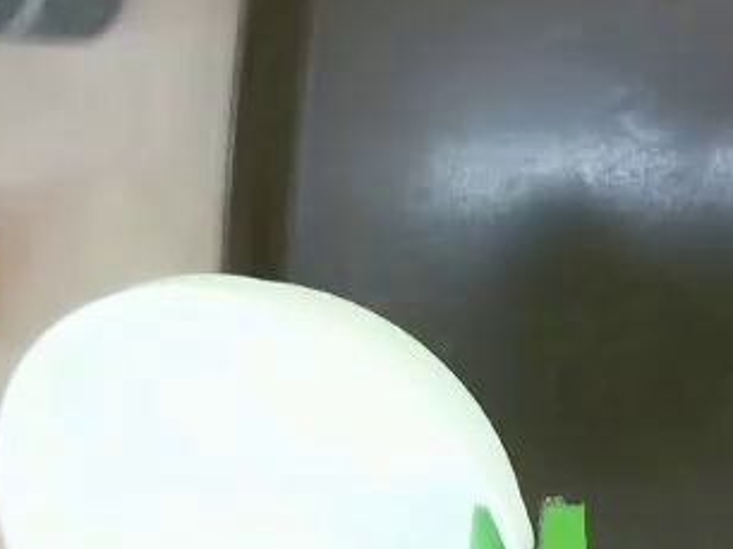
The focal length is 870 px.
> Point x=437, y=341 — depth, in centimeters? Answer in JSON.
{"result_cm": 33.4}
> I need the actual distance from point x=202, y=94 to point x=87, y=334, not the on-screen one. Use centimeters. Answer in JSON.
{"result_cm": 22.1}
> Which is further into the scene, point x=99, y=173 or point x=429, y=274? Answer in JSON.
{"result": "point x=99, y=173"}
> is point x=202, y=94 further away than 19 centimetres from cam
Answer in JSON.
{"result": true}
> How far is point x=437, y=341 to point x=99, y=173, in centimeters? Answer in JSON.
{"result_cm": 17.6}
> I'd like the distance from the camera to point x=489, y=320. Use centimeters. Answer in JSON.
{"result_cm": 32.4}
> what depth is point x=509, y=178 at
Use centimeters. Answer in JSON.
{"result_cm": 31.3}
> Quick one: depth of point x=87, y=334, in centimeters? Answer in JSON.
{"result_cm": 15.8}
